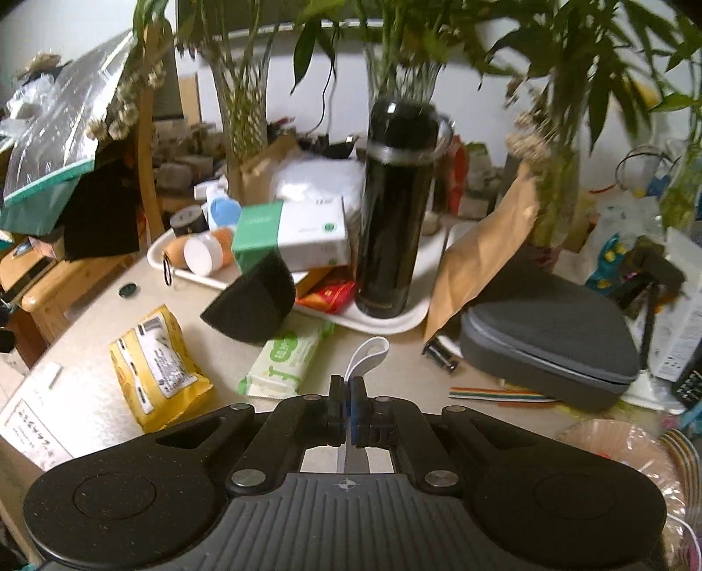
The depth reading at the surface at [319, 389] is 32.2 cm.
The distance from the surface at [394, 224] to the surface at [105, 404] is 36.9 cm.
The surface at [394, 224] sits 30.9 cm from the camera.
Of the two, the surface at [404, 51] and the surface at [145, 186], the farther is the surface at [145, 186].
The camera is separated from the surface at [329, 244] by 36.0 cm.
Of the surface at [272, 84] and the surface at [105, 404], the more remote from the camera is the surface at [272, 84].
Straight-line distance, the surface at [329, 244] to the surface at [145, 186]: 59.0 cm.
